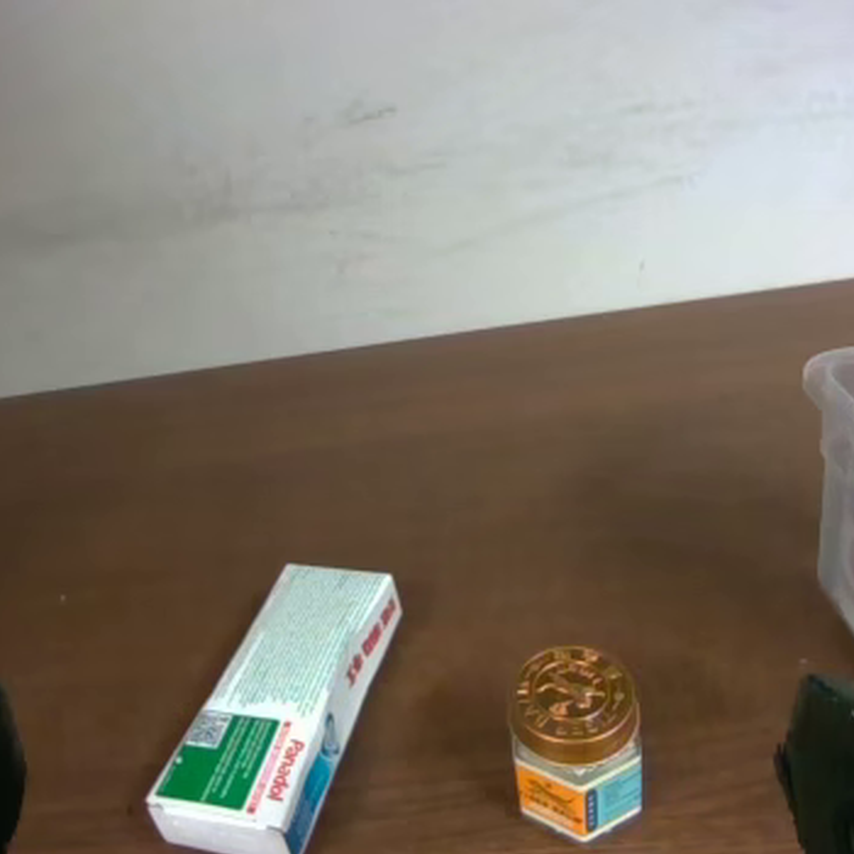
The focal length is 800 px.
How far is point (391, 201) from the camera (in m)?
0.58
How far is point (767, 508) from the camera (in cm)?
38.0
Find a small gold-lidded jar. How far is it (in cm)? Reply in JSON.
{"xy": [572, 703], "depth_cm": 23.8}
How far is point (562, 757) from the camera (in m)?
0.23
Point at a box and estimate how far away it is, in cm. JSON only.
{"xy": [237, 796], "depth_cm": 25.1}
